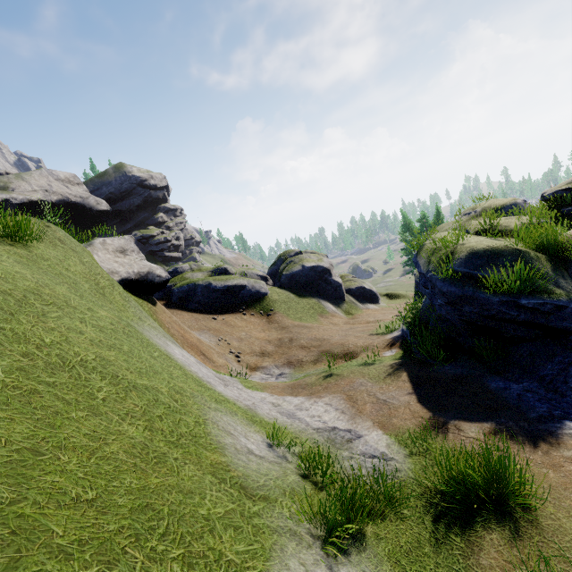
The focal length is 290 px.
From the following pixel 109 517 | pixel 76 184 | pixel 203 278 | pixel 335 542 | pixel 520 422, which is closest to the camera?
pixel 109 517

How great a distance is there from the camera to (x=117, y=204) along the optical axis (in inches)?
2275

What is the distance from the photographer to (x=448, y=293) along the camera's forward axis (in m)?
7.64

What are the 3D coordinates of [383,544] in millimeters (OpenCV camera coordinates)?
(1335, 3529, 3900)

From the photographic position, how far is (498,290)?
6.83 metres

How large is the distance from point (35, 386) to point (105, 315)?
10.2 ft

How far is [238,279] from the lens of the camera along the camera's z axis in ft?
66.9

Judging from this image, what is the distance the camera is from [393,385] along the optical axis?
26.1 feet

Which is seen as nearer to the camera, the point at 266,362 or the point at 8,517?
the point at 8,517

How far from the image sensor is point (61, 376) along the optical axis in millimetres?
3514

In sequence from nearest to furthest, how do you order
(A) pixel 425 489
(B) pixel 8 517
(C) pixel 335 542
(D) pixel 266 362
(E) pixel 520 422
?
1. (B) pixel 8 517
2. (C) pixel 335 542
3. (A) pixel 425 489
4. (E) pixel 520 422
5. (D) pixel 266 362

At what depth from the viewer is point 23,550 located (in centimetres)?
189

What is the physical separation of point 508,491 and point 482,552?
838mm

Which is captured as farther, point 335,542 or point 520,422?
point 520,422

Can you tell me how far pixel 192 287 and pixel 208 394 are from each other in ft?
46.3

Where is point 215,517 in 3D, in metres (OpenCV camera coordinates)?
(-0.76, 2.49, 3.08)

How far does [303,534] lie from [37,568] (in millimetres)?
3039

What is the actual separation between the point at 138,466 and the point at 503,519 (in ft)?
15.4

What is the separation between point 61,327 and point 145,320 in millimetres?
4165

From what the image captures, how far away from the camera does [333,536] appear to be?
397 centimetres

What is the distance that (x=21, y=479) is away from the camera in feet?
7.39

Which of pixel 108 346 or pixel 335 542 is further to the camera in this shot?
pixel 108 346

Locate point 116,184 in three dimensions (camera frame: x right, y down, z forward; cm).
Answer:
(-3331, -1995, 5625)
